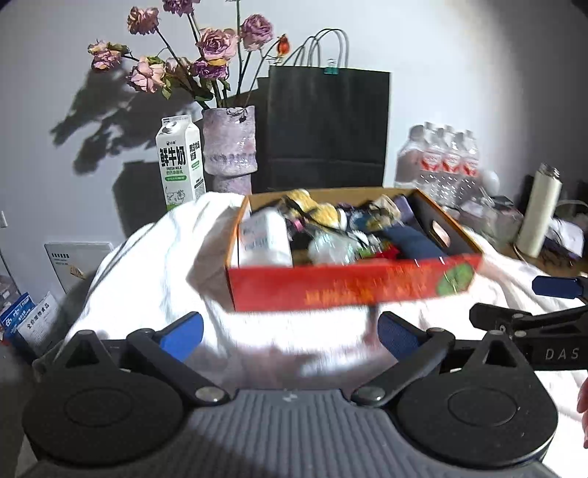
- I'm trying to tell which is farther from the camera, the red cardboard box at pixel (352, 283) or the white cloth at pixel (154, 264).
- the white cloth
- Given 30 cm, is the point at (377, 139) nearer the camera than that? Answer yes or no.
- no
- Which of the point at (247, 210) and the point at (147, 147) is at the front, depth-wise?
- the point at (247, 210)
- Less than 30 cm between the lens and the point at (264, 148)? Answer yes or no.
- no
